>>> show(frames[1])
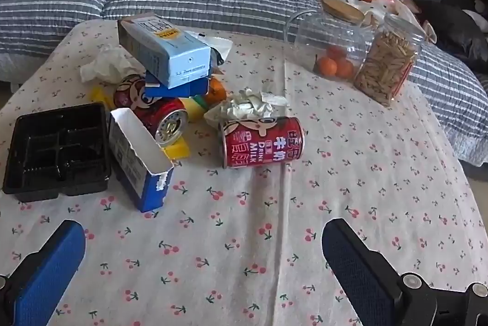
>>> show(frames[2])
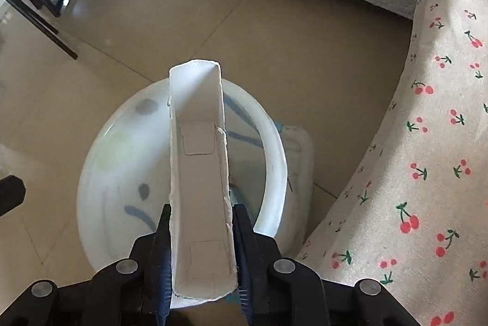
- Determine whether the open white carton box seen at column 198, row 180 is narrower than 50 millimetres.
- Yep.
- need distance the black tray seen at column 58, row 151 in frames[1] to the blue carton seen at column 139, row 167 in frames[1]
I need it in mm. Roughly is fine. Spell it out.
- One hundred five millimetres.
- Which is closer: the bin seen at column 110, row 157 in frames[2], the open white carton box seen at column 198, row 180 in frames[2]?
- The open white carton box.
